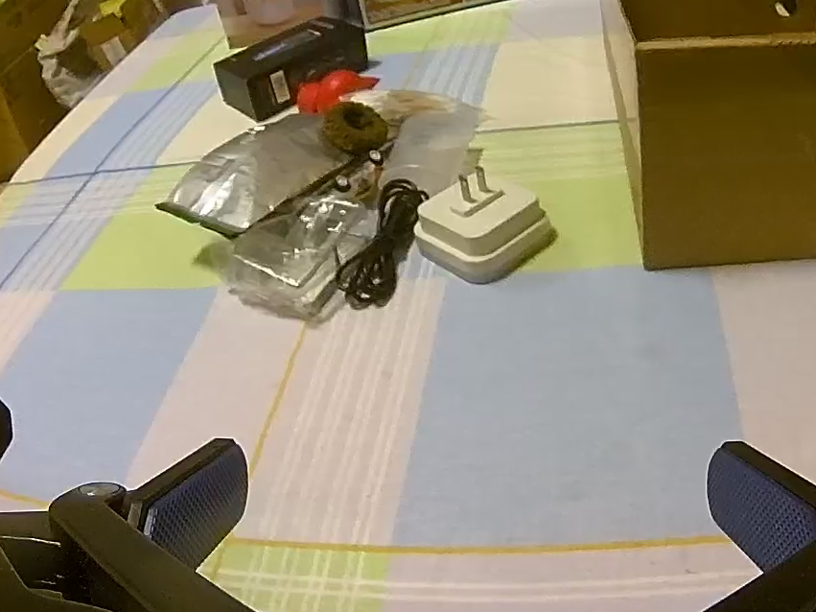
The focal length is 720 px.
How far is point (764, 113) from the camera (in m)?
0.323
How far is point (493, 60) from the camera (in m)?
0.650
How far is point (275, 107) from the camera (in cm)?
62.8
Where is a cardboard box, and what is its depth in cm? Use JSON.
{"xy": [811, 98], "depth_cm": 31.4}
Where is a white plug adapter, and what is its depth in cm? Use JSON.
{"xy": [476, 228], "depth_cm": 39.9}
